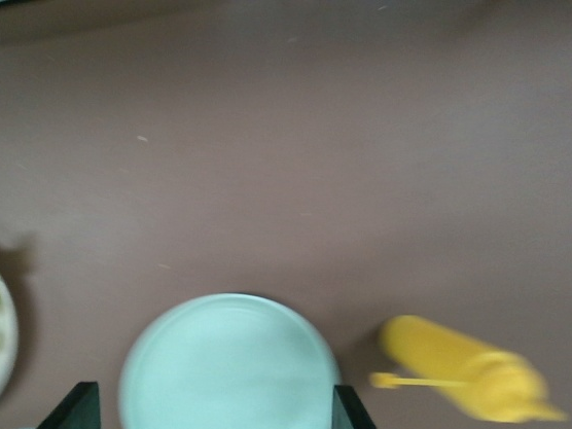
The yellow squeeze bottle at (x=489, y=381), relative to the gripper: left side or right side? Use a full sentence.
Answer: To line up with the yellow squeeze bottle at (x=489, y=381), the gripper must shift right.
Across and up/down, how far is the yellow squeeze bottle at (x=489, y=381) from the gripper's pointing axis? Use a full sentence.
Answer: Aligning the claw with the yellow squeeze bottle at (x=489, y=381) in the gripper's own frame takes 6.7in right and 1.5in down.
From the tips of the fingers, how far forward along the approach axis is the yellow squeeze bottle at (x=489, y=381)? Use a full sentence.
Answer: Counting only the direction the gripper points, the yellow squeeze bottle at (x=489, y=381) is ahead of the jaw tips by 3.5in.
